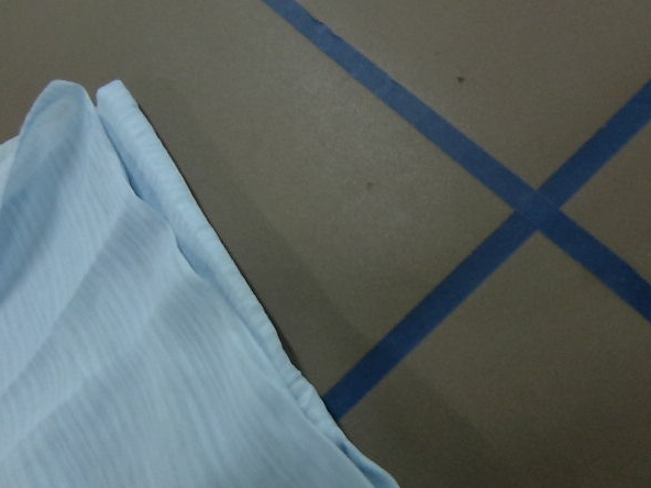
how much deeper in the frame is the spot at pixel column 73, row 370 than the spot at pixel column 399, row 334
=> Roughly 3.7 cm
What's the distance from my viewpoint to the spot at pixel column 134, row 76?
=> Roughly 25.8 cm
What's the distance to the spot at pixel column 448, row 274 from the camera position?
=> Roughly 17.9 cm
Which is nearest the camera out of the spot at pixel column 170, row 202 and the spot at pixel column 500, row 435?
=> The spot at pixel column 500, row 435
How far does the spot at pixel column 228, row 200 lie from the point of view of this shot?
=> Roughly 21.8 cm
